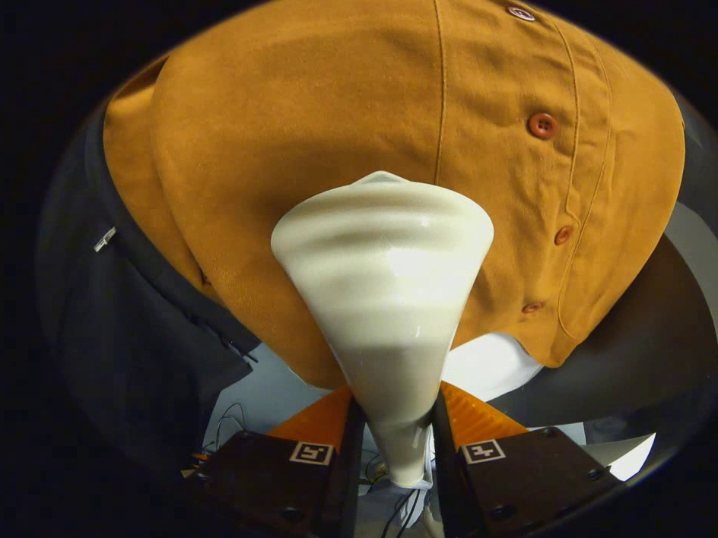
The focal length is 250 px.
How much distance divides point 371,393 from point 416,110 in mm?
149

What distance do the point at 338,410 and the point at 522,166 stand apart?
167 mm

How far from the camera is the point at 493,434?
6.6 cm

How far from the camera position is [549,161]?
9.2 cm

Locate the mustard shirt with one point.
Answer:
[332,110]

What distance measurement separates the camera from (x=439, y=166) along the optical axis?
0.334 feet

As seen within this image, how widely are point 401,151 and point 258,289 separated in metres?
0.113

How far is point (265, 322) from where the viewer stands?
15.0cm

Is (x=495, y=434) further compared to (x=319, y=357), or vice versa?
(x=319, y=357)

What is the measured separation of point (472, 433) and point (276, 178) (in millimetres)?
155

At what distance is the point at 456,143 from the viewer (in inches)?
3.72

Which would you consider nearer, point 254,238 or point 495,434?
point 495,434

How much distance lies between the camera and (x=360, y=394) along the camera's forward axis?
0.107 metres

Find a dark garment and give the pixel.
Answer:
[127,330]

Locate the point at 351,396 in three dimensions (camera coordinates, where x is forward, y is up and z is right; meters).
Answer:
(0.119, -0.079, -0.007)

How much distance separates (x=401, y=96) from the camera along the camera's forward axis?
0.084m

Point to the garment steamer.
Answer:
(383, 301)

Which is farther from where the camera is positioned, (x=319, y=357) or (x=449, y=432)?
(x=319, y=357)

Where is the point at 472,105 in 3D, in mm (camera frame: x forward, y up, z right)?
(81, 88, 47)

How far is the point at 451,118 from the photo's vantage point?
0.088m
